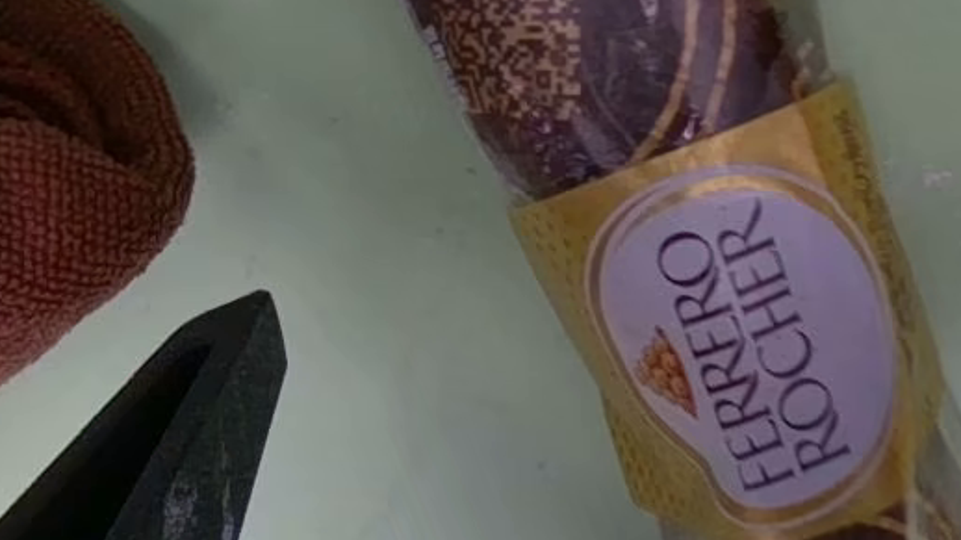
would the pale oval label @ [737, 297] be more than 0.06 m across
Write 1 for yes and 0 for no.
0
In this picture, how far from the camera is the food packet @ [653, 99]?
11.7 cm
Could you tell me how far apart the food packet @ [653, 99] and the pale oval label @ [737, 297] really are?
2.1 cm
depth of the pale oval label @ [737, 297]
12.0 cm
